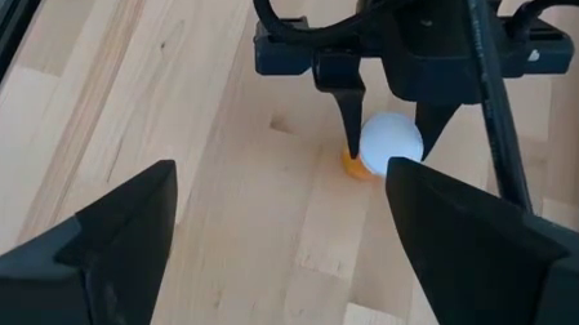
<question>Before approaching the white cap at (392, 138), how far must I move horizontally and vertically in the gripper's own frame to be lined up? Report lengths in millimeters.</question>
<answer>Move 89 millimeters to the right and 65 millimeters down.</answer>
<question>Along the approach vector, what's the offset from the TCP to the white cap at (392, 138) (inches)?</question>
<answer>The white cap at (392, 138) is 6.5 inches ahead.</answer>
